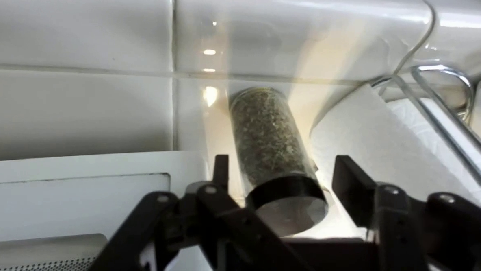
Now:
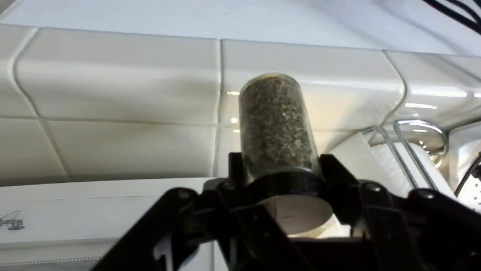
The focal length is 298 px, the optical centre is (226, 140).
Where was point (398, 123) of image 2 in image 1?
[419, 69]
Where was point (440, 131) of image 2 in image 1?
[467, 82]
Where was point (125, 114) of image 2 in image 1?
[32, 57]
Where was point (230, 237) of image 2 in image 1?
on the gripper
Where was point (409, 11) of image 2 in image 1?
out of view
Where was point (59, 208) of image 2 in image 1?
out of view
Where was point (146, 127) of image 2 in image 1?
[70, 78]
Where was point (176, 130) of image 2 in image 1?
[115, 83]
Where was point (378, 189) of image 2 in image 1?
on the gripper
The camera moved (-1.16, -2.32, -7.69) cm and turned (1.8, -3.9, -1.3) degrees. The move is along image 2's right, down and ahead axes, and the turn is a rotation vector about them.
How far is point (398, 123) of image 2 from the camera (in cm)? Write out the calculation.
Match in image 1: (419, 69)
Lens distortion: small
With the camera's turn undone = (419, 69) rotated by (-1.8, 3.9, 1.3) degrees = (449, 80)
Disparity in x = 449 - 398 = 51 px
Pixels from centre = 449 - 226 = 223 px
Depth = (focal length * move right - pixels from centre * move ahead) / disparity = (298 * (-1.16) - 223 * (-7.69)) / 51 = (-345.68 - (-1714.87)) / 51 = 1369.19 / 51 = 26.8 cm
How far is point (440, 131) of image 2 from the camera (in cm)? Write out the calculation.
Match in image 1: (467, 82)
Lens distortion: small
With the camera's turn undone = (467, 82) rotated by (-1.8, 3.9, 1.3) degrees = (502, 94)
Disparity in x = 502 - 440 = 62 px
Pixels from centre = 502 - 226 = 276 px
Depth = (focal length * move right - pixels from centre * move ahead) / disparity = (298 * (-1.16) - 276 * (-7.69)) / 62 = (-345.68 - (-2122.44)) / 62 = 1776.76 / 62 = 28.7 cm
